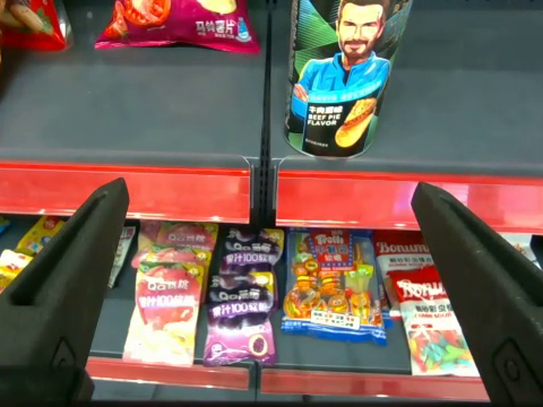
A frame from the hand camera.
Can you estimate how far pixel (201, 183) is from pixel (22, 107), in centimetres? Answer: 18.3 centimetres
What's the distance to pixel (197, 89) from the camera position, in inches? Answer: 12.6 inches
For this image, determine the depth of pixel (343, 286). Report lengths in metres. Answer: 0.616 metres
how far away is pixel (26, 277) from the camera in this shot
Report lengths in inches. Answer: 3.0 inches
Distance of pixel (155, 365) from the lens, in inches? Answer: 21.7 inches
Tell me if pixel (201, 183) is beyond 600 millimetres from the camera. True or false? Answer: false
